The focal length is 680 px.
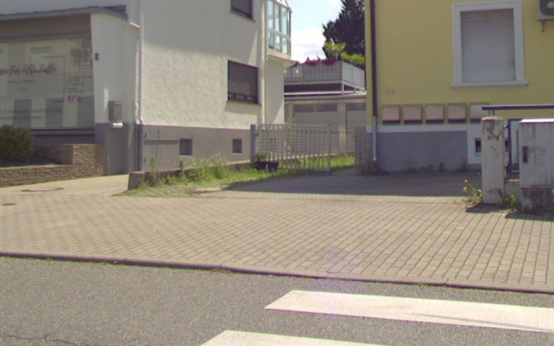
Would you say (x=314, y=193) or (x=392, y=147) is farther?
(x=392, y=147)

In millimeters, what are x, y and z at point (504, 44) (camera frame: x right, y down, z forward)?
(4929, -2680, 14345)

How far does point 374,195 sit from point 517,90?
536 centimetres

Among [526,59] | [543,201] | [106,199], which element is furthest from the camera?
[526,59]

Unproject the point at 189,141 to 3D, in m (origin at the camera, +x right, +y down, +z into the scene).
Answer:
(-2.55, -0.93, 20.28)

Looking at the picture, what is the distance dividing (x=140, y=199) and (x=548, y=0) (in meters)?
8.89

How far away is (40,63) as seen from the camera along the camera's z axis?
17.7 metres

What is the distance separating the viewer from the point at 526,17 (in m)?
14.0

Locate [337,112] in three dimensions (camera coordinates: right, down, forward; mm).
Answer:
(3555, -3440, 39212)

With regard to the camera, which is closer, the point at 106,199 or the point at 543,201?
the point at 543,201

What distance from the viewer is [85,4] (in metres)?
17.8

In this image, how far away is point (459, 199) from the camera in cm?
975

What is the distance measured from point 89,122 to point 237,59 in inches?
295

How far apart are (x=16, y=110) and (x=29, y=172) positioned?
13.8 ft

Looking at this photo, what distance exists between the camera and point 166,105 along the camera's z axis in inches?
753

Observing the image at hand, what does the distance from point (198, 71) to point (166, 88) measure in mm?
1898

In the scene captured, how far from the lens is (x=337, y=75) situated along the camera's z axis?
39.2 meters

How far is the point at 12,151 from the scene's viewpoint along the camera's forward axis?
49.0ft

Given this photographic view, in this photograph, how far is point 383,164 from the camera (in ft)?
49.6

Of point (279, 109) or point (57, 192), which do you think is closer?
point (57, 192)

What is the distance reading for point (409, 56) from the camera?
48.8 ft

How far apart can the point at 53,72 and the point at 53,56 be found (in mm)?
410

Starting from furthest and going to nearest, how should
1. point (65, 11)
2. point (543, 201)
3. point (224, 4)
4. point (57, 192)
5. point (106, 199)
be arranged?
point (224, 4)
point (65, 11)
point (57, 192)
point (106, 199)
point (543, 201)
